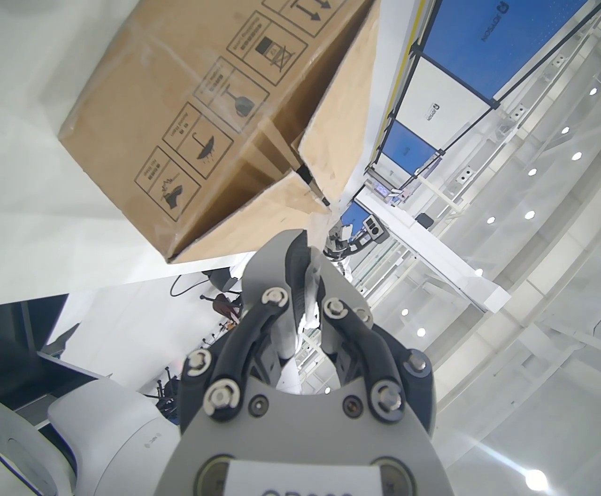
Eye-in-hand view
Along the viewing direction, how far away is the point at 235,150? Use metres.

It's roughly 0.148 m from the lens.

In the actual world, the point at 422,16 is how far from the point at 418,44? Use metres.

Approximately 0.344 m.

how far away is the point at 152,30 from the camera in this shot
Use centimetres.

15.7 cm.

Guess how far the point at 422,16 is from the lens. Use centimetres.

I'd estimate 192.4 cm.

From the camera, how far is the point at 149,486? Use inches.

The camera is 14.6 in from the point at 149,486.

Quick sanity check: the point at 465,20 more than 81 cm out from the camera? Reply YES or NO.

YES

